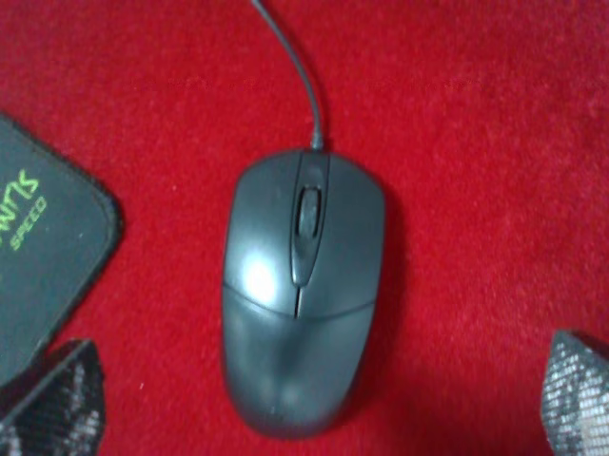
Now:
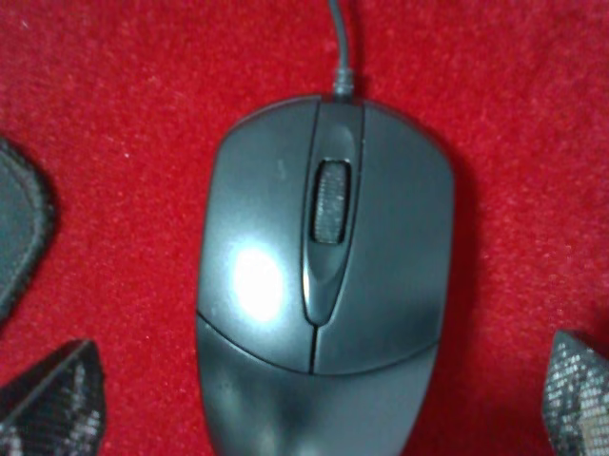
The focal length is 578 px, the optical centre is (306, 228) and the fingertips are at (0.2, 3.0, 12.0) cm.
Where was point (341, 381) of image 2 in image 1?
[314, 324]
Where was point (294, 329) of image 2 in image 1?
[285, 289]
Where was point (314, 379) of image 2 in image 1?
[297, 322]
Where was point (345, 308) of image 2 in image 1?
[317, 276]
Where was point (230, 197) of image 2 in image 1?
[246, 210]
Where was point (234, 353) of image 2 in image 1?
[246, 306]
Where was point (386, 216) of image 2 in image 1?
[343, 221]
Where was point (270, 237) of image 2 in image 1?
[271, 233]
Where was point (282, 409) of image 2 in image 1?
[275, 344]
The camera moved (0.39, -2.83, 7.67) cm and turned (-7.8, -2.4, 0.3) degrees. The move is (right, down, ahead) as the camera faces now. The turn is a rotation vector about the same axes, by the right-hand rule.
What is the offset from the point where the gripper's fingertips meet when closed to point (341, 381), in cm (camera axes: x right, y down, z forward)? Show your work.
Match in image 1: (314, 324)
Lens distortion: small
With the camera's turn undone = (314, 324) rotated by (7.8, 2.4, -0.3) degrees = (338, 244)
Parallax in y = 244 − 381 = -137 px
Pixels from centre = 244 − 228 = 16 px
Depth = (focal length × move down − pixels from centre × move ahead) ÷ parallax = (578 × (-2.83) − 16 × 7.67) ÷ (-137) = (-1635.74 − 122.72) ÷ (-137) = -1758.46 ÷ (-137) = 12.8 cm
Right of the camera = (x − centre x) × depth ÷ focal length = (341 − 306) × 12.8 ÷ 578 = 0.8 cm
Down from the camera = (y − centre y) × depth ÷ focal length = (381 − 228) × 12.8 ÷ 578 = 3.4 cm
From the fingertips = (right, down, depth) − fingertips = (0.8, 3.4, 12.8) − (0.2, 3.0, 12.0) = (0.6, 0.4, 0.8) cm
Between the fingers? maybe
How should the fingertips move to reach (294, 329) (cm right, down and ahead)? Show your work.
Match in image 1: (285, 289)
Lens distortion: small
With the camera's turn undone = (285, 289) rotated by (7.8, 2.4, -0.3) degrees = (309, 210)
Parallax in y = 210 − 329 = -119 px
Pixels from centre = 210 − 228 = -18 px
Depth = (focal length × move down − pixels from centre × move ahead) ÷ parallax = (578 × (-2.83) − (-18) × 7.67) ÷ (-119) = (-1635.74 − (-138.06)) ÷ (-119) = -1497.68 ÷ (-119) = 12.6 cm
Right of the camera = (x − centre x) × depth ÷ focal length = (294 − 306) × 12.6 ÷ 578 = -0.3 cm
Down from the camera = (y − centre y) × depth ÷ focal length = (329 − 228) × 12.6 ÷ 578 = 2.2 cm
From the fingertips = (right, down, depth) − fingertips = (-0.3, 2.2, 12.6) − (0.2, 3.0, 12.0) = (-0.5, -0.8, 0.6) cm
Between the fingers? maybe
